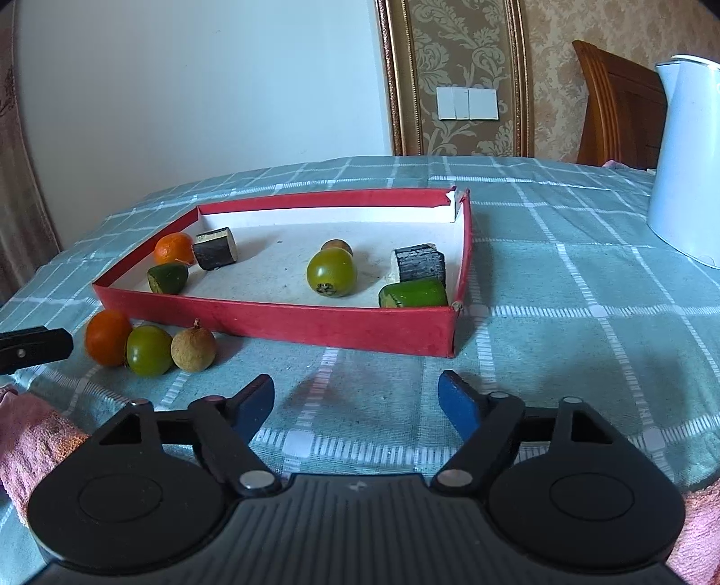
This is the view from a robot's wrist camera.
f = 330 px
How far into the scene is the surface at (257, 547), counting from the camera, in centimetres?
3.8
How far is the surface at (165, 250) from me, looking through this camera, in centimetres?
29.1
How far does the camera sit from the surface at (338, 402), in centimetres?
16.3
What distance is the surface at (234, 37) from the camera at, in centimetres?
65.5
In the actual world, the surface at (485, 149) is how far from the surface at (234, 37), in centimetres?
75.8
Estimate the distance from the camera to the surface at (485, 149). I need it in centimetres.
81.0
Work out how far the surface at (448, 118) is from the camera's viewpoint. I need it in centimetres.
75.9
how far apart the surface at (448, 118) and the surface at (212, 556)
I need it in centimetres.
92.1
